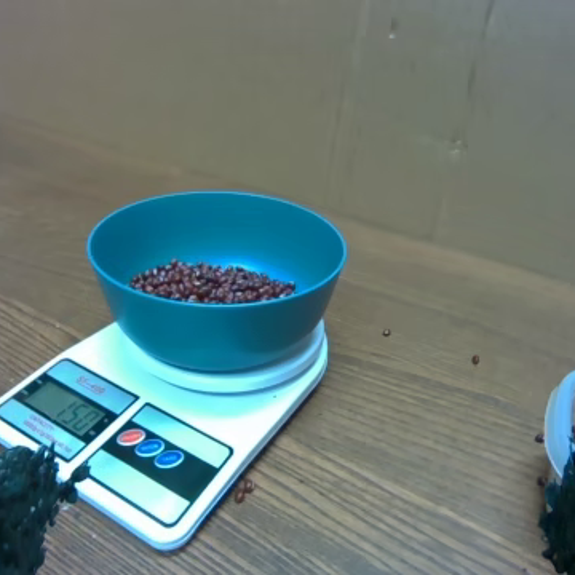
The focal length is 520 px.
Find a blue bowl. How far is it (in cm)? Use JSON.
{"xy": [224, 229], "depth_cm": 42.3}
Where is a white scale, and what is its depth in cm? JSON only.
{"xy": [166, 425], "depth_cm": 30.8}
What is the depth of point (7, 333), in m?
0.40
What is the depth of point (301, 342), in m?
0.36
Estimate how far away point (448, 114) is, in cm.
57.7
